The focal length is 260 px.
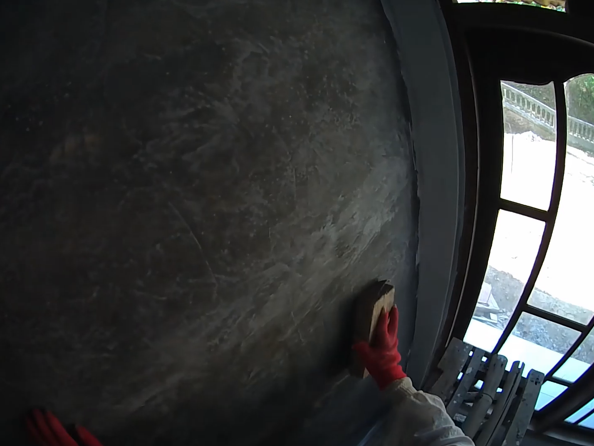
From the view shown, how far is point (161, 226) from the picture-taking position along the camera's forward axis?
21.6 cm

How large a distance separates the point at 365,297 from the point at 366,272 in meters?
0.070

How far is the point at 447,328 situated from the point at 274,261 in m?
0.856

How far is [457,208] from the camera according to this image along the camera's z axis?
21.96 inches

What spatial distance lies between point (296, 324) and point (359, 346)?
7.24 inches

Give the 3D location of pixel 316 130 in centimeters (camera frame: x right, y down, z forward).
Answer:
(2.6, -12.3, 32.1)

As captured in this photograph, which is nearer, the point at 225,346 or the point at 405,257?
the point at 225,346

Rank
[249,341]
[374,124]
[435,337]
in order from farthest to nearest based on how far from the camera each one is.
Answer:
[435,337]
[374,124]
[249,341]

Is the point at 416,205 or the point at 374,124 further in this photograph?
the point at 416,205

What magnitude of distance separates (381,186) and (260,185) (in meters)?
0.269

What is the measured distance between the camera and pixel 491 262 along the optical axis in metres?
2.426

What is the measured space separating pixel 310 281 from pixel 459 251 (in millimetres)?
512

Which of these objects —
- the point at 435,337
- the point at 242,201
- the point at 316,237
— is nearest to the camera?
the point at 242,201

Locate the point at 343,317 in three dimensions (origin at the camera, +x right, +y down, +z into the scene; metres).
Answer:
(0.092, 0.183, 0.469)

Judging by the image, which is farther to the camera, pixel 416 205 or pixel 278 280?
pixel 416 205

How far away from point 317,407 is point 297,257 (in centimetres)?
44.6

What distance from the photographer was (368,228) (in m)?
0.457

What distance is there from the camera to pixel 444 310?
761mm

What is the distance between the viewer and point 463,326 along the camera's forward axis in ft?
2.626

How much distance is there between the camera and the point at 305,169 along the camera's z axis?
0.324 meters

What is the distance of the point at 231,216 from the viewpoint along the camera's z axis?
0.879 ft

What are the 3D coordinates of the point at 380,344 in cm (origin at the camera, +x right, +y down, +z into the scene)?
(17.4, 24.8, 46.2)

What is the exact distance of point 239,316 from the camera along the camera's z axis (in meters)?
0.301
